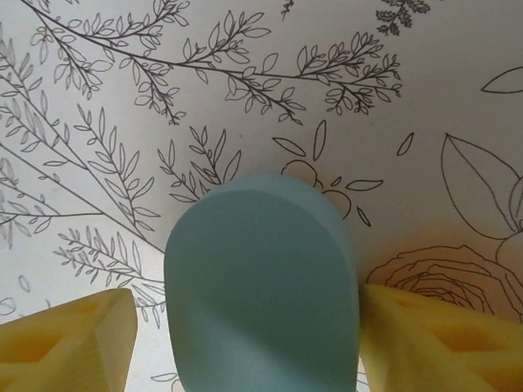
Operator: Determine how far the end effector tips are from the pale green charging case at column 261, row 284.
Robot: 1.9cm
